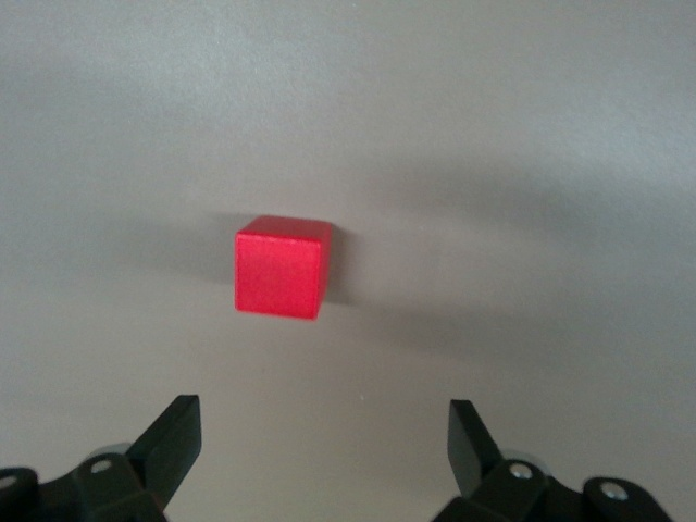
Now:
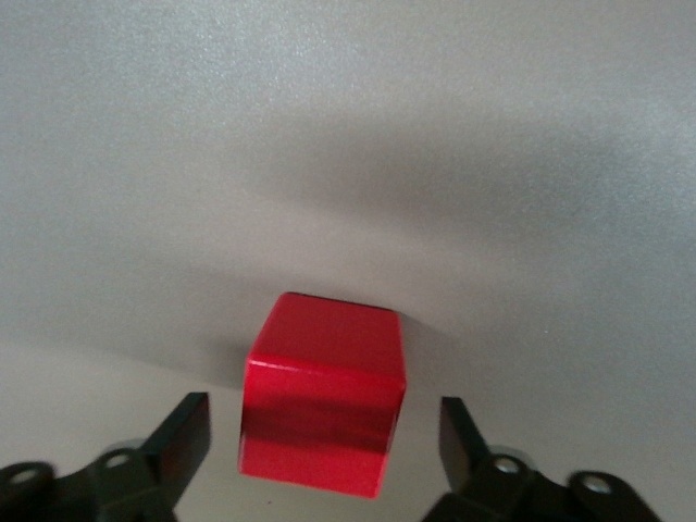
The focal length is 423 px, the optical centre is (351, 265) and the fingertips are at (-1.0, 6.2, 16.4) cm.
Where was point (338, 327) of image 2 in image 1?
[292, 225]
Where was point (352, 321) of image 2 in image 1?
[301, 225]
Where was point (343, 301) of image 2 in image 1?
[297, 219]
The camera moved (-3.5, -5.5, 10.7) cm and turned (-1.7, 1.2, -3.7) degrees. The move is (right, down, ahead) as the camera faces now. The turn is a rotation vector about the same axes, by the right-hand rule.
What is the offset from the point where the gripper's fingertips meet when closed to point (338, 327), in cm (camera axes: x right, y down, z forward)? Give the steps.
Same point in image 1: (292, 225)
Lens distortion: small
Corrected for the turn = (292, 225) rotated by (1.7, -1.2, 3.7) degrees = (286, 208)
Disparity in y = 208 - 327 = -119 px
Pixels from centre = 208 - 265 = -57 px
Depth = (focal length * move down - pixels from centre * move ahead) / disparity = (423 * (-5.5) - (-57) * 10.7) / (-119) = (-2326.5 - (-609.9)) / (-119) = -1716.6 / (-119) = 14.4 cm
Right of the camera = (x - centre x) * depth / focal length = (338 - 351) * 14.4 / 423 = -0.4 cm
Down from the camera = (y - centre y) * depth / focal length = (327 - 265) * 14.4 / 423 = 2.1 cm
Offset = (right, down, depth) - fingertips = (-0.4, 2.1, 14.4) - (-1.0, 6.2, 16.4) = (0.6, -4.1, -2.0) cm
Would the fingertips close on that exact spot? no
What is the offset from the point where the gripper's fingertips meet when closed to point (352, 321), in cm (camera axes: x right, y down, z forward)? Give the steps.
Same point in image 1: (301, 225)
Lens distortion: small
Corrected for the turn = (301, 225) rotated by (1.7, -1.2, 3.7) degrees = (295, 209)
Disparity in y = 209 - 321 = -112 px
Pixels from centre = 209 - 265 = -56 px
Depth = (focal length * move down - pixels from centre * move ahead) / disparity = (423 * (-5.5) - (-56) * 10.7) / (-112) = (-2326.5 - (-599.2)) / (-112) = -1727.3 / (-112) = 15.4 cm
Right of the camera = (x - centre x) * depth / focal length = (352 - 351) * 15.4 / 423 = 0.0 cm
Down from the camera = (y - centre y) * depth / focal length = (321 - 265) * 15.4 / 423 = 2.0 cm
Offset = (right, down, depth) - fingertips = (0.0, 2.0, 15.4) - (-1.0, 6.2, 16.4) = (1.0, -4.2, -1.0) cm
Would the fingertips close on that exact spot? no
